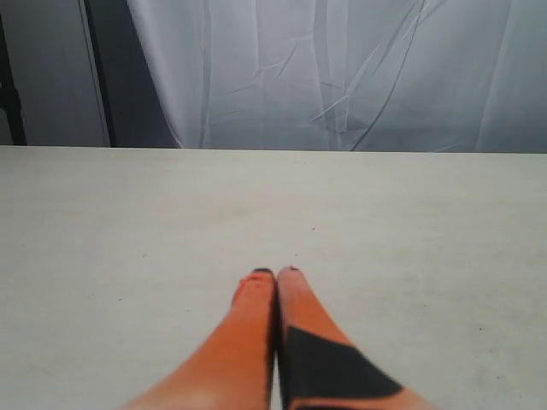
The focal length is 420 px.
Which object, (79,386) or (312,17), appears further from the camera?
(312,17)

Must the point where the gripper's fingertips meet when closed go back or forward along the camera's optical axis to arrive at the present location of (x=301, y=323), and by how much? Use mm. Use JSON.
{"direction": "back", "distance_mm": 34}

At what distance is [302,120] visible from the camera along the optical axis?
78.9cm

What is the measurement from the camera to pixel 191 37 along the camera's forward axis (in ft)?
2.359

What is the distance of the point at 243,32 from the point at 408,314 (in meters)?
0.532

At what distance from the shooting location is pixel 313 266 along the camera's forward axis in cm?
44.2

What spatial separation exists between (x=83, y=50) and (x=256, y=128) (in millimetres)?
527

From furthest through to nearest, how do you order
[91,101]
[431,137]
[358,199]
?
[91,101]
[431,137]
[358,199]

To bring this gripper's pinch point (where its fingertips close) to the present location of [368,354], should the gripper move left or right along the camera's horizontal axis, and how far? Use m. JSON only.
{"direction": "right", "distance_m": 0.077}

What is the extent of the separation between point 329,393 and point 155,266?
1.319 ft

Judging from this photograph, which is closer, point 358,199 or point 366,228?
point 366,228

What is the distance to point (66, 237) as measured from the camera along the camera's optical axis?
484 mm

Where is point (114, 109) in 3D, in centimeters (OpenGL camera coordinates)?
(-41.1, 19.7, -109.8)

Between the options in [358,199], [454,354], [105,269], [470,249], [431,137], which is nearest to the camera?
[454,354]

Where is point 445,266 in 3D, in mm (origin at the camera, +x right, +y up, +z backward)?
(183, -85, -447)

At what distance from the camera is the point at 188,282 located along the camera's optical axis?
41.7cm

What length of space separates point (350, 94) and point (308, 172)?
208 mm

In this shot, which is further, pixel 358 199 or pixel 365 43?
pixel 365 43

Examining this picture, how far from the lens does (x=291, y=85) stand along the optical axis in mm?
759

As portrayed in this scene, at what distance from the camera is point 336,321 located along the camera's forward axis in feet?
1.233

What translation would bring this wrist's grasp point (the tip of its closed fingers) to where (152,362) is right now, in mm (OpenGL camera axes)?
(-96, -108, -215)

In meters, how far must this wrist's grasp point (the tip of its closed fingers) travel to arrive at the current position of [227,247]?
0.355

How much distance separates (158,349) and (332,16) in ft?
1.899

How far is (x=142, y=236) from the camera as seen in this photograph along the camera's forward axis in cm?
48.7

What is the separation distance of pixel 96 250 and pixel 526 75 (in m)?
0.736

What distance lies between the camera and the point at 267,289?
10.1 centimetres

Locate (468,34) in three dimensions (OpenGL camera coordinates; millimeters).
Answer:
(326, 251, -706)
